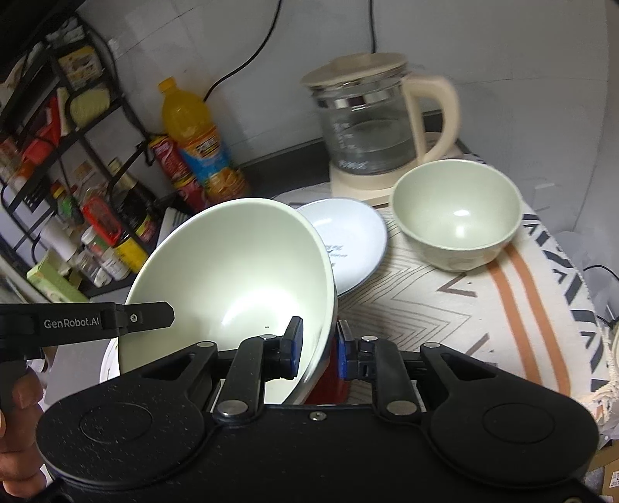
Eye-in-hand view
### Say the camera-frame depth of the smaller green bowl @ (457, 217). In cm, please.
About 35.5 cm

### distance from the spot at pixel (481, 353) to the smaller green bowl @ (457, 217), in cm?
About 18.7 cm

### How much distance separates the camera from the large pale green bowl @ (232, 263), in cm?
About 19.5 cm

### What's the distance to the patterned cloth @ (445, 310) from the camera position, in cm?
About 28.8 cm

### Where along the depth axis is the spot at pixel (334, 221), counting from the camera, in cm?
About 41.5 cm

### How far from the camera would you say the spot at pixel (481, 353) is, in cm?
About 24.6 cm

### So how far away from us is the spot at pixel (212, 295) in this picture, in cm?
About 19.9 cm

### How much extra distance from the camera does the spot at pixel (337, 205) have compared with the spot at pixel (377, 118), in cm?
About 8.0 cm

